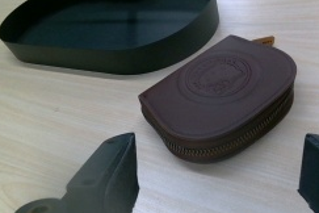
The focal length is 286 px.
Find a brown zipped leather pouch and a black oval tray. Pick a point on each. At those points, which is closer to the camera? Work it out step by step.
Brown zipped leather pouch: at (224, 92), depth ≈ 19.4 cm
Black oval tray: at (179, 40), depth ≈ 26.0 cm
Comparison: 19.4 < 26.0
Closer: brown zipped leather pouch
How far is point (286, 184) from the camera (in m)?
0.170
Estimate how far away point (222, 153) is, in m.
0.182
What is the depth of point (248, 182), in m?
0.177
